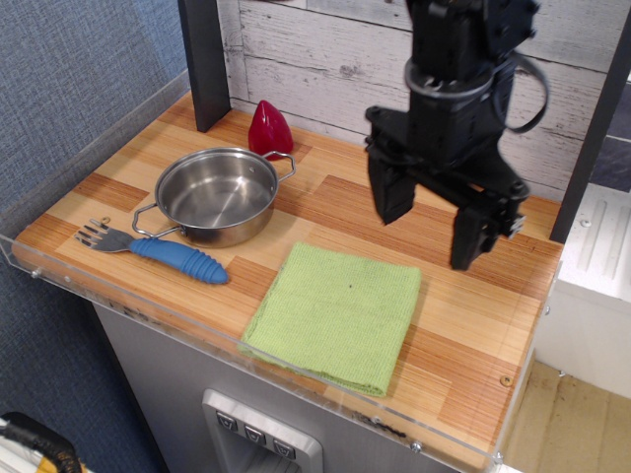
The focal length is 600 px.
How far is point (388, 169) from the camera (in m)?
0.332
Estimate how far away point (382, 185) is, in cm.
34.0
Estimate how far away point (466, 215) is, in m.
0.295
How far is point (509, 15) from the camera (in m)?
0.246
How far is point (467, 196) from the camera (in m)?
0.305
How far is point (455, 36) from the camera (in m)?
0.249
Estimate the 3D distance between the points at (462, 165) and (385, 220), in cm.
7.6
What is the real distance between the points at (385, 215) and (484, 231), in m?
0.073
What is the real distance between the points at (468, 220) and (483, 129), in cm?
4.6
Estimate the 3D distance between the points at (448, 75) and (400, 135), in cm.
5.7
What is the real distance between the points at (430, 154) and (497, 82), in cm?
4.5
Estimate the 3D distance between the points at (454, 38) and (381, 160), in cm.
9.2
